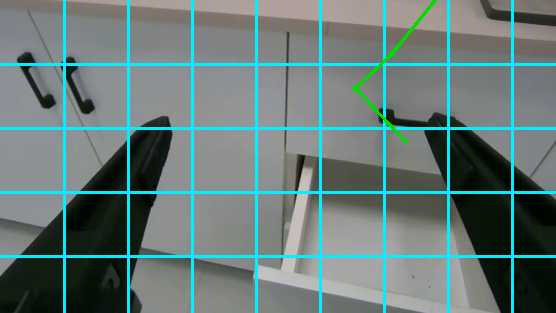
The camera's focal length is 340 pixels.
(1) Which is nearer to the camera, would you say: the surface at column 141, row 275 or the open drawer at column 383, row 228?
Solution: open drawer at column 383, row 228
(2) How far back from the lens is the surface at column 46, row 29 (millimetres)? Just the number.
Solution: 505
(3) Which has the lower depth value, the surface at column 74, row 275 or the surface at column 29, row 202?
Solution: surface at column 74, row 275
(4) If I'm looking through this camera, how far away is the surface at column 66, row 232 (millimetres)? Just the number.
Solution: 77
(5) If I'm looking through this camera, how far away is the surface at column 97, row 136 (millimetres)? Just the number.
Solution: 639
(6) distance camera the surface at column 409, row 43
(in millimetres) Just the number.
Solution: 396
